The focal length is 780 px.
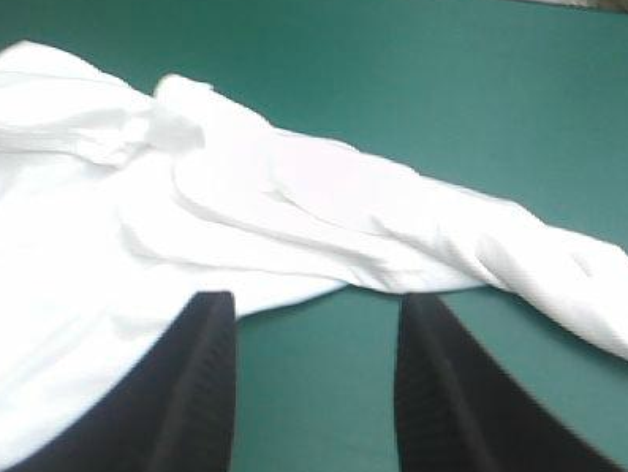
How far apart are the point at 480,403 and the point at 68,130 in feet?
1.629

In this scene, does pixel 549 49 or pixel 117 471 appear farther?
pixel 549 49

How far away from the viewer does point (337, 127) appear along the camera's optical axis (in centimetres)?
54.4

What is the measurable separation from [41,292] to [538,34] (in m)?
0.387

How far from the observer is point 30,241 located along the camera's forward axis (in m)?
0.535

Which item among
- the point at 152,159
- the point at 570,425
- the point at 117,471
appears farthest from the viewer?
the point at 152,159

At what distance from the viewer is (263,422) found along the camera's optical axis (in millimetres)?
465

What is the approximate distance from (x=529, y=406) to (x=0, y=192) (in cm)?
52.2

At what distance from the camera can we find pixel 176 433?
0.082 meters

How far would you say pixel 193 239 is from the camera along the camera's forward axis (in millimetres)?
510

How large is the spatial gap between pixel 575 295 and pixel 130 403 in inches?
15.64

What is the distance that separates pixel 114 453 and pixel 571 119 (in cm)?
49.1

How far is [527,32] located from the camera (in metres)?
0.554

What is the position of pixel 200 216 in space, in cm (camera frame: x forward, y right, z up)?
(50.9, -7.4, 1.3)

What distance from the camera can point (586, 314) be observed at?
1.466 ft

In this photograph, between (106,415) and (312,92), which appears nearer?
(106,415)

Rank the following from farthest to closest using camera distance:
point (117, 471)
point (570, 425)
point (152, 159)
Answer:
point (152, 159) → point (570, 425) → point (117, 471)

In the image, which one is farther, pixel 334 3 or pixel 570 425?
pixel 334 3

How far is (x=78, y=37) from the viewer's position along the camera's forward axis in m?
0.619

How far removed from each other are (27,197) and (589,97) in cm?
39.1

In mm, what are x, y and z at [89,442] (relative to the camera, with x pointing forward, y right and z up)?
(80, -22, -20)

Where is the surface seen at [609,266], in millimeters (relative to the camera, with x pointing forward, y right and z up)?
(456, 169, -17)

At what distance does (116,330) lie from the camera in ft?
1.637
